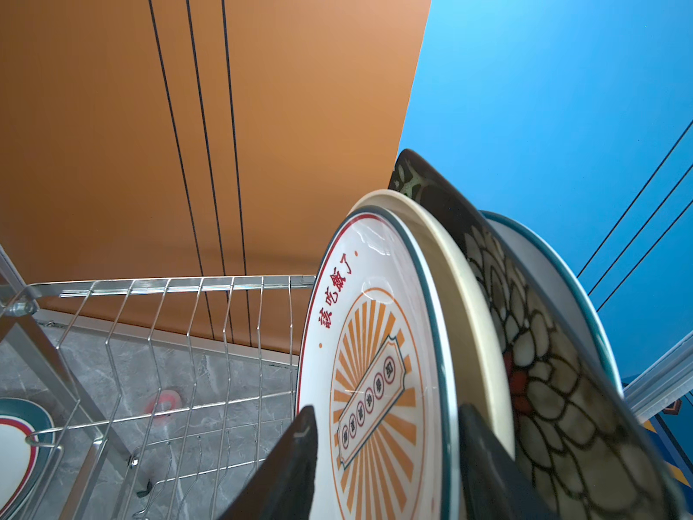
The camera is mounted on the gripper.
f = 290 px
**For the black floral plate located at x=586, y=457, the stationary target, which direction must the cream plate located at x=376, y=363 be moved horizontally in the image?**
right

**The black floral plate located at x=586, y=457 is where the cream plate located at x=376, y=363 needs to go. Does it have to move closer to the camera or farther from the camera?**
closer

